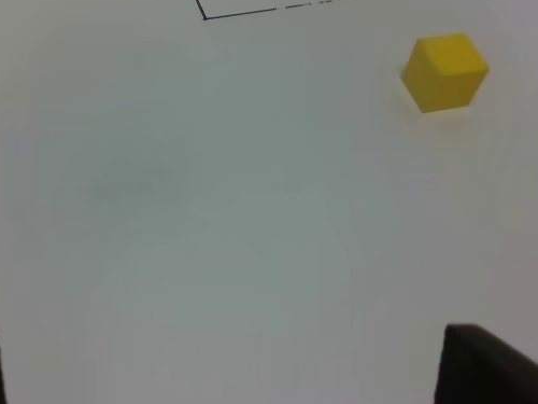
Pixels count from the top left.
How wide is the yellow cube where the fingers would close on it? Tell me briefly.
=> The yellow cube: about 5.6 centimetres.
